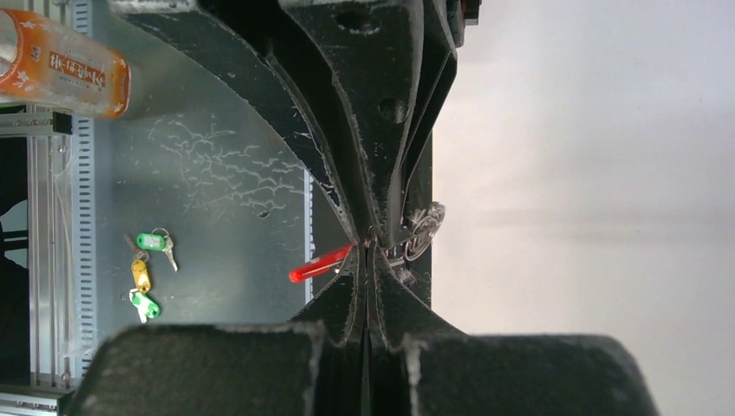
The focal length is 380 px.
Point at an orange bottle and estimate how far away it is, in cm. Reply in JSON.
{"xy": [65, 73], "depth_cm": 43.5}
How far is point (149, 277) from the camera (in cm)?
53.6
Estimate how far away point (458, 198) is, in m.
0.46
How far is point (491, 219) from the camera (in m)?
0.45
